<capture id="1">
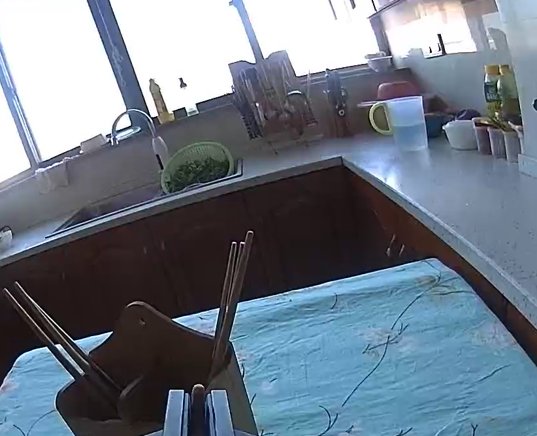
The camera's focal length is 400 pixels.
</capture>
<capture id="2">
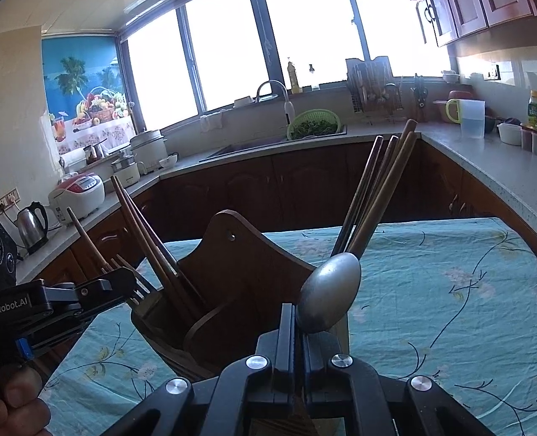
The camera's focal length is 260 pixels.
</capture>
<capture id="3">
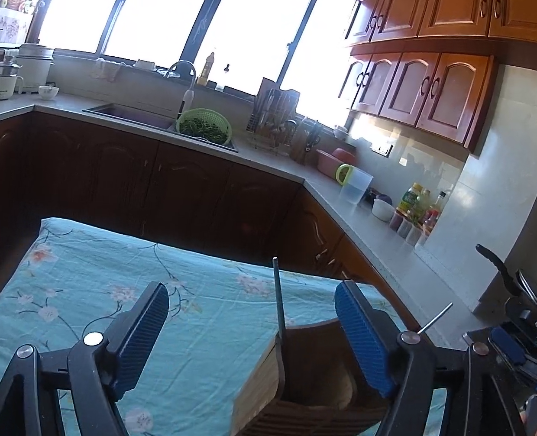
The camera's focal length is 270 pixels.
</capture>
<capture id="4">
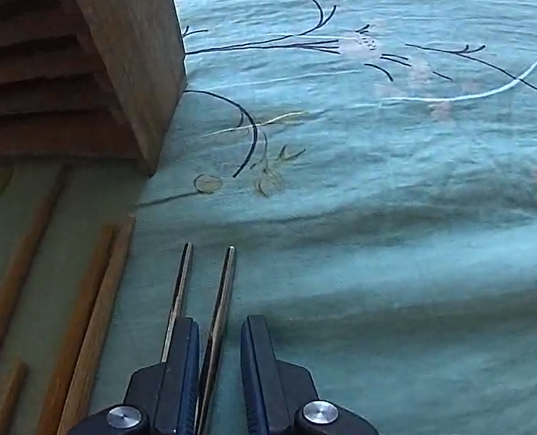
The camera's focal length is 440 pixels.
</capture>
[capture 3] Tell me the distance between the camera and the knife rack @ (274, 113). Approximately 163.5 cm.
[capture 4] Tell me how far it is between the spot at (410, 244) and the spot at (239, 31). Approximately 13.2 cm.
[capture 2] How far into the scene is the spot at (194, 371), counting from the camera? Approximately 13.8 cm.
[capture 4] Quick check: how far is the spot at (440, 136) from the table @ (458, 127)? Approximately 1.0 cm.
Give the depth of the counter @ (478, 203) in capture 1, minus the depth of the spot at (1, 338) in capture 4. 52.8 cm.
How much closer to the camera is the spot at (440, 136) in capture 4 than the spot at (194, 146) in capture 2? 163.5 cm.
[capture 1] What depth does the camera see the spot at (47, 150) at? Approximately 183.4 cm.
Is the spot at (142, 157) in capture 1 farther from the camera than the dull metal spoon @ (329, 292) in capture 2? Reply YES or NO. YES.
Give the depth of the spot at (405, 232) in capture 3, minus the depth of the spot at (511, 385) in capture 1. 81.6 cm.
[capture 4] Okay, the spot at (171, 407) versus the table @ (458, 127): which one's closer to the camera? The spot at (171, 407).
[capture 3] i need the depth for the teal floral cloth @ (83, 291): Approximately 29.5 cm.
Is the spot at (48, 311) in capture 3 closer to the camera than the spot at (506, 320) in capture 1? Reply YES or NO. YES.
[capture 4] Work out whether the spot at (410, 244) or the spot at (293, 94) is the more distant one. The spot at (293, 94).
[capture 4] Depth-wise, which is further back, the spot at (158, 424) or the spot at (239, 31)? The spot at (239, 31).
